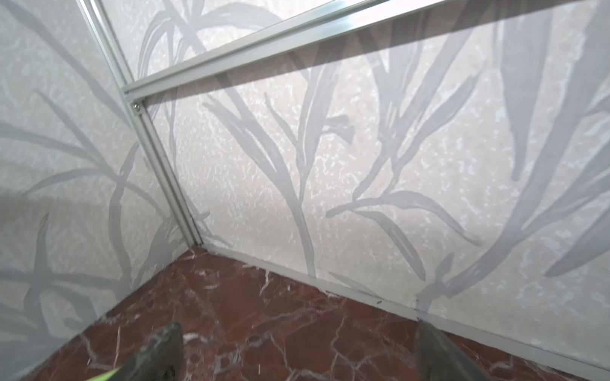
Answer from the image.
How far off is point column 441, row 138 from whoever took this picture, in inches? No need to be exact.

Point column 441, row 138 sits about 12 inches away.

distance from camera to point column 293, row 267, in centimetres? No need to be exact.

Depth: 55 centimetres.

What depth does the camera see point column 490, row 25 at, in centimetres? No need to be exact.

Maybe 24 centimetres.

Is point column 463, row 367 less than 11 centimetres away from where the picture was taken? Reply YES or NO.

YES.

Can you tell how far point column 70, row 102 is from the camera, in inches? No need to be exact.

Looks like 20 inches.

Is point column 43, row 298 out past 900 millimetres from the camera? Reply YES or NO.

NO.

